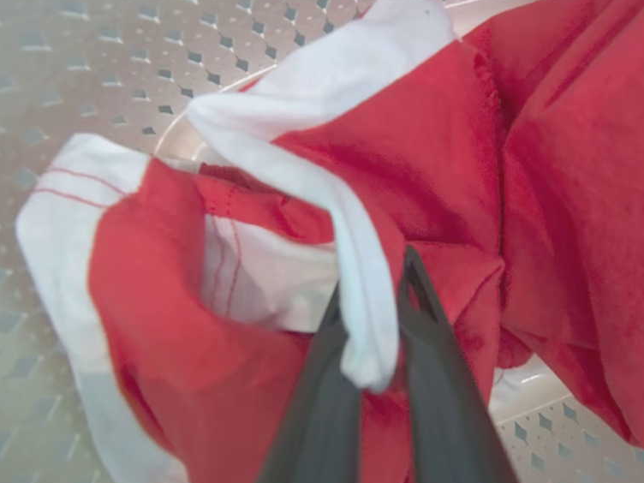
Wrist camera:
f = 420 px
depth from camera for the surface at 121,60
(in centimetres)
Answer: I'd say 12.2 cm.
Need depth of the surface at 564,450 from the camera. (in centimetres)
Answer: About 16.7 cm from the camera.
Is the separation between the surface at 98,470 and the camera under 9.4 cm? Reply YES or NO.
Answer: NO
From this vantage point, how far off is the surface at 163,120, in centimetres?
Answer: It's roughly 15.5 cm from the lens.
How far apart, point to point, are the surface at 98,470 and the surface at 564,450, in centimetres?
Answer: About 17.5 cm apart.
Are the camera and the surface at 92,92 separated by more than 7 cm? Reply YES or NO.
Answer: YES
